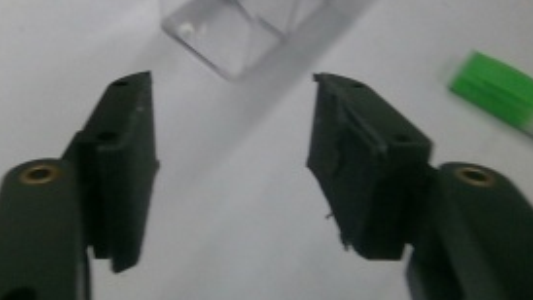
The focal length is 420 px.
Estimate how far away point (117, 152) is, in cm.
8.2
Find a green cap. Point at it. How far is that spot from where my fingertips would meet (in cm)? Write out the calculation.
Where the fingertips would meet: pixel (225, 129), depth ≈ 10.8 cm
Green cap: pixel (489, 84), depth ≈ 20.4 cm
Ahead = object depth - fingertip depth = 20.4 - 10.8 = 9.6 cm
Right of the fingertips ≈ 13.3 cm
Down from the fingertips ≈ -2.6 cm
Straight-line distance = sqrt(ahead^2 + right^2 + down^2) = sqrt(9.6^2 + 13.3^2 + (-2.6)^2) = 16.6 cm
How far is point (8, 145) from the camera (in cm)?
20.0
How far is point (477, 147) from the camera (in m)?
0.204
